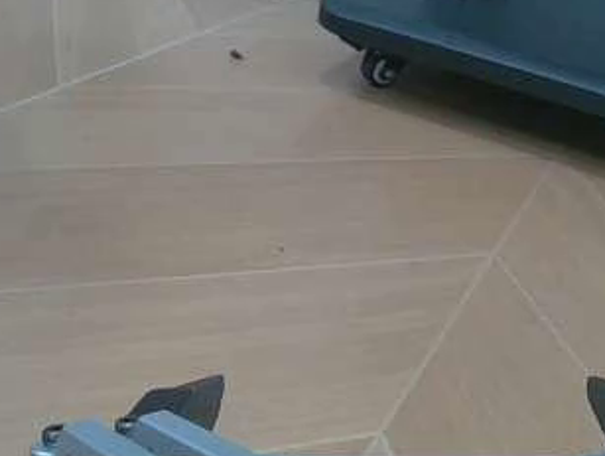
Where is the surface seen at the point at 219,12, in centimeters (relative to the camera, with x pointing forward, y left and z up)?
(90.1, 9.5, 25.0)

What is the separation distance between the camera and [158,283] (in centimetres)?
48.0

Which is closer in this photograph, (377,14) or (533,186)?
(533,186)

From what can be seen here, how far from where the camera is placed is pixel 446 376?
0.438 m

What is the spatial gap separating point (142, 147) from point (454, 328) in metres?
0.290

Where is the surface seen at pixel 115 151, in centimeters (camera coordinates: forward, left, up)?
(60.5, 14.3, 5.9)

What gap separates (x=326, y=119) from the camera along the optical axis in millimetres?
701

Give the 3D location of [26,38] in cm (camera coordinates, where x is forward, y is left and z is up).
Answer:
(76.3, 26.5, 18.3)

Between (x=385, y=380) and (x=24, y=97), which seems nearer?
(x=385, y=380)

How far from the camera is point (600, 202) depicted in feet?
2.080

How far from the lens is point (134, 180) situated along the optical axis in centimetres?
57.3

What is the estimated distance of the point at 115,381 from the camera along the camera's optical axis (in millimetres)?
409

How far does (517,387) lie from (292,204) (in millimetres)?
218

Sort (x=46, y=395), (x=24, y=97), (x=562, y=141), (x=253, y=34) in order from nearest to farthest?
(x=46, y=395)
(x=24, y=97)
(x=562, y=141)
(x=253, y=34)

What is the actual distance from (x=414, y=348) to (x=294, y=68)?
417mm

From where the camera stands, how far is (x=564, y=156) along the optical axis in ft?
2.293

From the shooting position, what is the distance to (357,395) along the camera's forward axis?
1.375ft

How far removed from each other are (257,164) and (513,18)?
12.48 inches

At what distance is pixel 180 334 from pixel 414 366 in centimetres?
13.5

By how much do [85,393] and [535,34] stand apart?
52.6 cm

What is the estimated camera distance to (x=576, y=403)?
0.431 meters

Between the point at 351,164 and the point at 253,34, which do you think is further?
the point at 253,34

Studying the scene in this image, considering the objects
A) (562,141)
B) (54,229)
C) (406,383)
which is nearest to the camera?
(406,383)
